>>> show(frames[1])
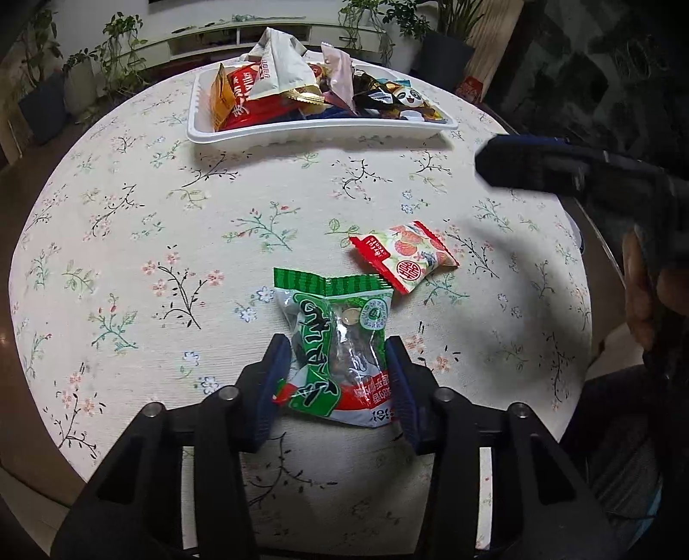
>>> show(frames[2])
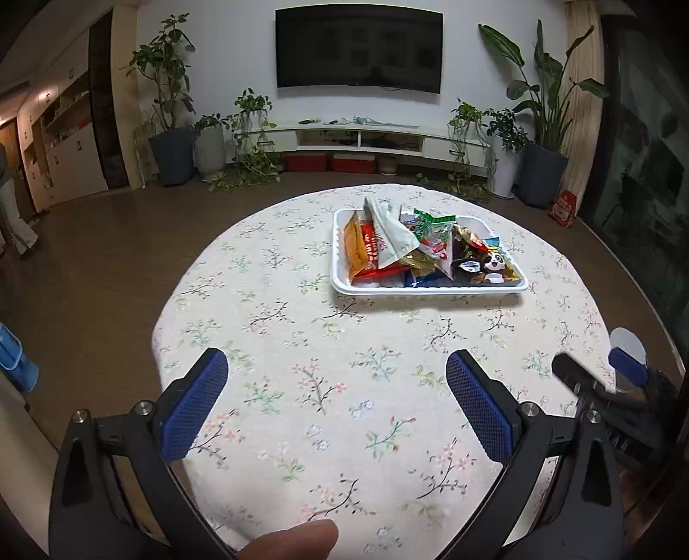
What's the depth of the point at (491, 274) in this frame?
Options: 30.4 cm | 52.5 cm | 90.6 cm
30.4 cm

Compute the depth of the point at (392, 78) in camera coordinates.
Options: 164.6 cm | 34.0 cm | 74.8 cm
164.6 cm

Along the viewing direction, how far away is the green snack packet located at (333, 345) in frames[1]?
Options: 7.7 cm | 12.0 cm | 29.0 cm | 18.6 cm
12.0 cm

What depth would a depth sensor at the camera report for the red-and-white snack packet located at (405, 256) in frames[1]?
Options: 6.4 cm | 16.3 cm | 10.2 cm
16.3 cm

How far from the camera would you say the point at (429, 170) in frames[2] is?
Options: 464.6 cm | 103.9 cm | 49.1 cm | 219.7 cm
219.7 cm

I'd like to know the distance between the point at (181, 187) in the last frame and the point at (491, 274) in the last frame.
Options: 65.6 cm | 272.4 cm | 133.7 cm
272.4 cm

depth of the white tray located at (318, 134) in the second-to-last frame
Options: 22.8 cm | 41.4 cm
22.8 cm

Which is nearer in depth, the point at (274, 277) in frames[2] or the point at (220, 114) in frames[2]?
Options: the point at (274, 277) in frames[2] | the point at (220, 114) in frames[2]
the point at (274, 277) in frames[2]

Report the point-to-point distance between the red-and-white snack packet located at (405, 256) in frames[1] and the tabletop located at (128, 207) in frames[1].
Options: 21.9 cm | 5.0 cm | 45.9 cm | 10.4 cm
21.9 cm

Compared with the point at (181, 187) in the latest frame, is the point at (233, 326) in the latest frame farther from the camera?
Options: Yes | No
No

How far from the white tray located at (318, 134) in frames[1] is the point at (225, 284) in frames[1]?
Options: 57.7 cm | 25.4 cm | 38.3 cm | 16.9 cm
16.9 cm

